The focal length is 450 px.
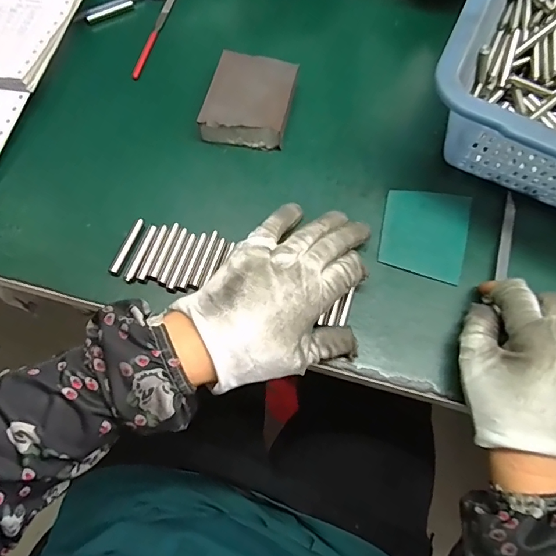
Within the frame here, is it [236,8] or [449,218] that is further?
[236,8]

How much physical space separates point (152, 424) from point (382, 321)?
0.177 m

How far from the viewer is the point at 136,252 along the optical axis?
13.61 inches

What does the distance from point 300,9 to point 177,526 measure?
550 millimetres

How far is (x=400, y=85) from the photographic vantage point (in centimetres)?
57.7

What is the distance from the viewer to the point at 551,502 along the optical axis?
0.849 feet

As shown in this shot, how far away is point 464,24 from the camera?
32.4 centimetres

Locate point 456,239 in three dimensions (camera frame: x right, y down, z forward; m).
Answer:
(0.143, -0.031, 0.358)

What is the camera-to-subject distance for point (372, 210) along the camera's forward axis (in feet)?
1.207

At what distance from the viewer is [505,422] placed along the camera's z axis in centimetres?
27.1

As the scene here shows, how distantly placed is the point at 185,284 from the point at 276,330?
8.9cm

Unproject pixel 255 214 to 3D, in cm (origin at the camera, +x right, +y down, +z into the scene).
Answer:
(-1.8, -5.1, 36.2)

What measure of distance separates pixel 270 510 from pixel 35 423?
0.227 meters

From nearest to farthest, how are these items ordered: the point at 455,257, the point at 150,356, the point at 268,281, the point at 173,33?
the point at 150,356 → the point at 268,281 → the point at 455,257 → the point at 173,33

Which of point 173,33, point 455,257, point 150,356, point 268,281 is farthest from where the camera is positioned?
point 173,33

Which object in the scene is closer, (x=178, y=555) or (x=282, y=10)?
(x=178, y=555)

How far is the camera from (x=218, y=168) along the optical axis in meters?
0.382

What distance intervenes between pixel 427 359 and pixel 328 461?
0.170m

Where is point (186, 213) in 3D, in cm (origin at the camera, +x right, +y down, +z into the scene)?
(-7.3, -5.2, 36.1)

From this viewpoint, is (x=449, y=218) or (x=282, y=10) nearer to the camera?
(x=449, y=218)

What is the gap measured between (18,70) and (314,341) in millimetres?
342

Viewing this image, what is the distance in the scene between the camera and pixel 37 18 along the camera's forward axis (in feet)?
1.386

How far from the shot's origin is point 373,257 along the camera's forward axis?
0.352 metres
